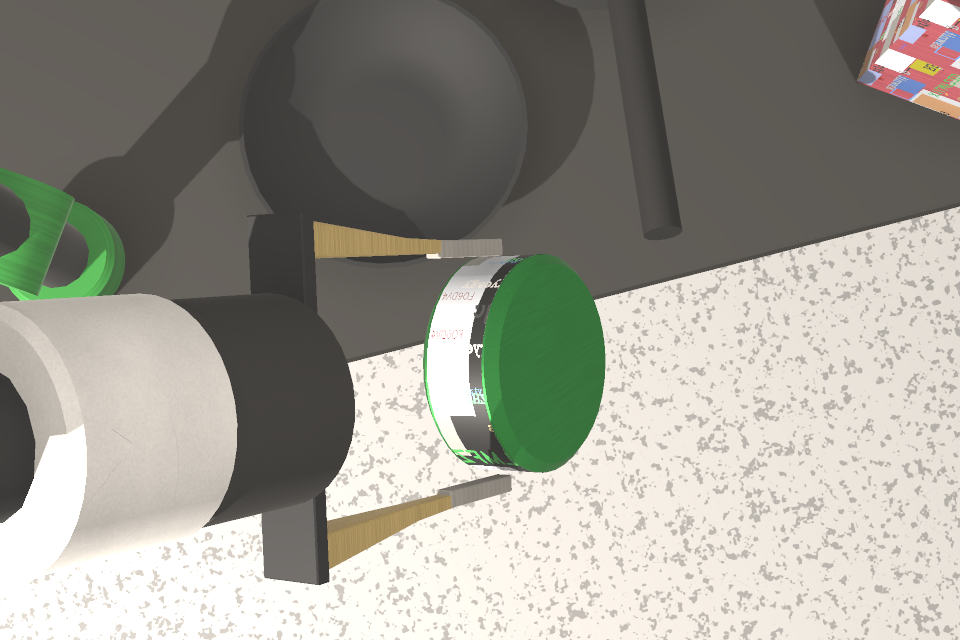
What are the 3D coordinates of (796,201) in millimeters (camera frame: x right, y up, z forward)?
(202, 76, 922)

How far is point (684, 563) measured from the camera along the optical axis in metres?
1.63

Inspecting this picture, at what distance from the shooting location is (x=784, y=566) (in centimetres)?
162.9

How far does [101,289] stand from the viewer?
0.88 metres

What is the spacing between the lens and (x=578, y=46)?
36.70 inches

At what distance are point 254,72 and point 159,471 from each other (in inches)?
22.00

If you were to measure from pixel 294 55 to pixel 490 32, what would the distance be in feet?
0.41

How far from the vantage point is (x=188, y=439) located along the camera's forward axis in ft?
1.24

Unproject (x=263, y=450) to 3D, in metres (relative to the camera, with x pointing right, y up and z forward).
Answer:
(-0.061, -0.037, 0.405)

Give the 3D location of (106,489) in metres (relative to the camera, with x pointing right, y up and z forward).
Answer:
(-0.093, -0.042, 0.357)

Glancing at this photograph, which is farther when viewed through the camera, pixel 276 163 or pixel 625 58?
pixel 276 163

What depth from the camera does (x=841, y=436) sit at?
64.76 inches

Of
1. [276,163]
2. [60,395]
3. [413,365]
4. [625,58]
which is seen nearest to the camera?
[60,395]

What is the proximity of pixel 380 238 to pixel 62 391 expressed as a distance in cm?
16.1

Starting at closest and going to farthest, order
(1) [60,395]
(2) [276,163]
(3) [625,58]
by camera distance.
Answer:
(1) [60,395] → (3) [625,58] → (2) [276,163]

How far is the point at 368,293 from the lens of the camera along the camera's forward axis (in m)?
0.92

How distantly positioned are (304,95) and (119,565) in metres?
0.88

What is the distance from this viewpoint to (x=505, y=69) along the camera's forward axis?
0.90 m

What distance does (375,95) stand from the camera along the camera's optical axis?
924 mm

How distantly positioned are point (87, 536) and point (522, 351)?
8.53 inches

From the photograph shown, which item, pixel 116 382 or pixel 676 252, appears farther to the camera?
pixel 676 252

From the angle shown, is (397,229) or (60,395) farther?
(397,229)

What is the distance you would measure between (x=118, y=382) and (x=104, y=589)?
1337 mm
